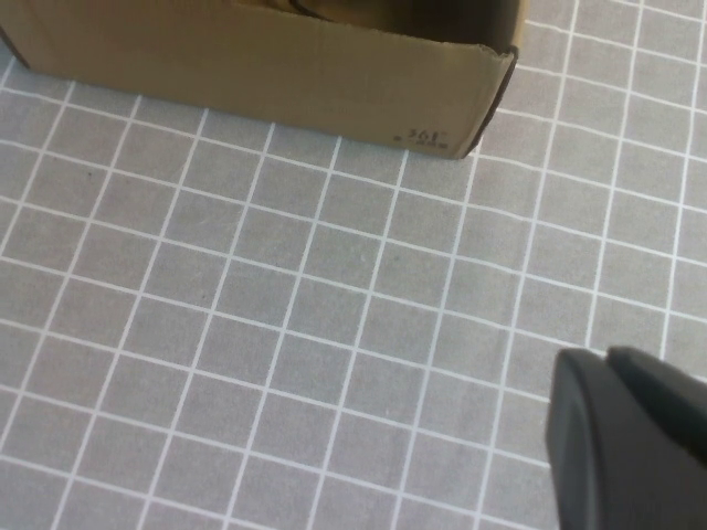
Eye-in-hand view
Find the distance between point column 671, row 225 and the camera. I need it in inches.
18.1 in.
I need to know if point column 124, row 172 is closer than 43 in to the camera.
Yes.
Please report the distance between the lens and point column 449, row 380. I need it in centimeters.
42.4 cm.
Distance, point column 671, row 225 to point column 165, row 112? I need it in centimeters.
36.1 cm.
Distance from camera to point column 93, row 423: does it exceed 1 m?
No.
